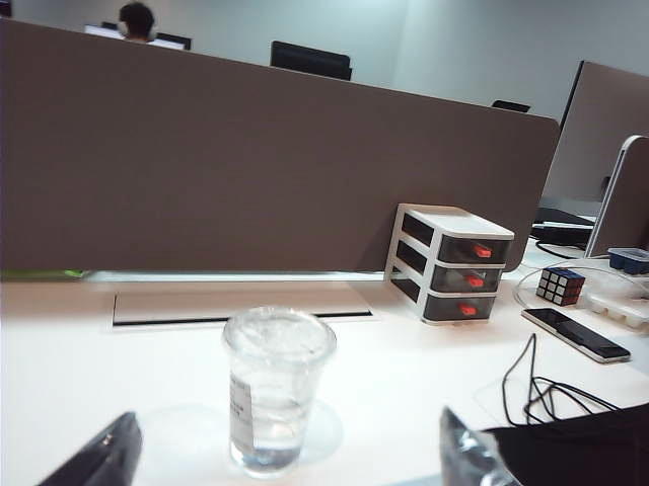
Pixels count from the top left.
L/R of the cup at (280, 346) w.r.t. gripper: Left.
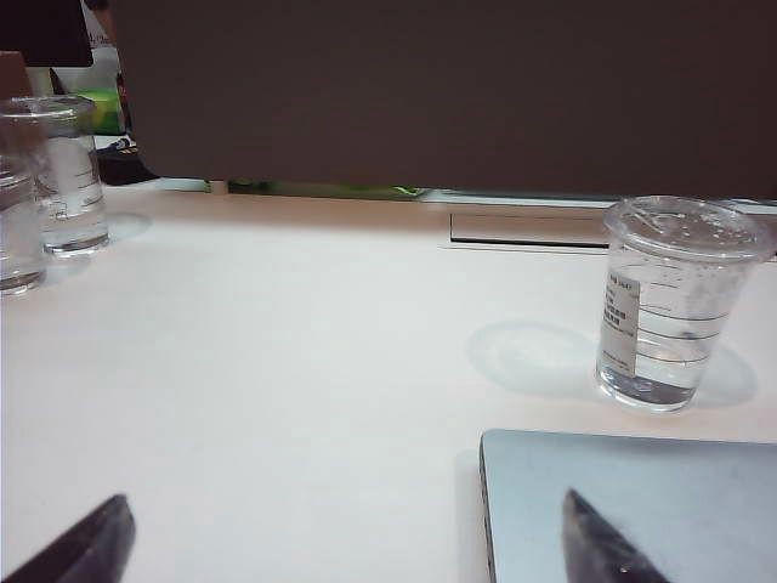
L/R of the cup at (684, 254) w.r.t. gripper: Right.
